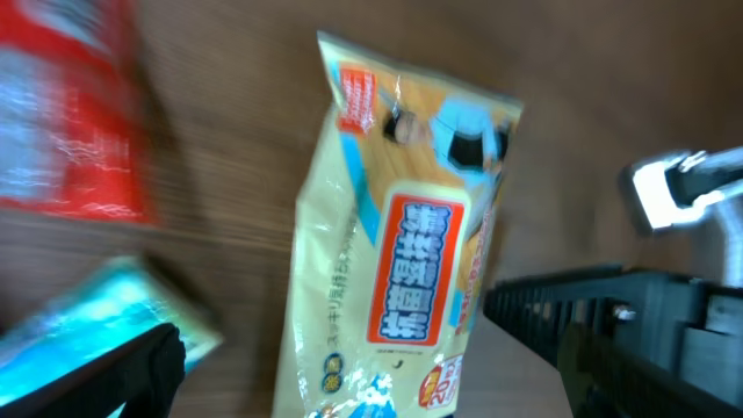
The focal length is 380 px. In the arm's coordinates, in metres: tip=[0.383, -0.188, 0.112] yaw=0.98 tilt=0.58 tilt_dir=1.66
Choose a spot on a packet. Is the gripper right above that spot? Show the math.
Packet: at (396, 207)
Going straight down, the gripper lands at: (267, 250)
Offset right in the picture ≈ 0.063 m
Offset up in the picture ≈ 0.024 m
Picture right, in the arm's axes = (cos(yaw), sin(yaw)) = (cos(0.98), sin(0.98)) = (0.557, 0.830)
Picture up, in the arm's axes = (-sin(yaw), cos(yaw)) = (-0.830, 0.557)
Move = offset right * picture right + offset up * picture up = 0.063 * (0.557, 0.830) + 0.024 * (-0.830, 0.557) = (0.015, 0.066) m
Goal = tip + move = (0.383, -0.188) + (0.015, 0.066) = (0.398, -0.122) m
Distance to move = sqrt(0.015^2 + 0.066^2) = 0.068 m
Lined up (within 0.02 m)? 0.068 >= 0.02, so no
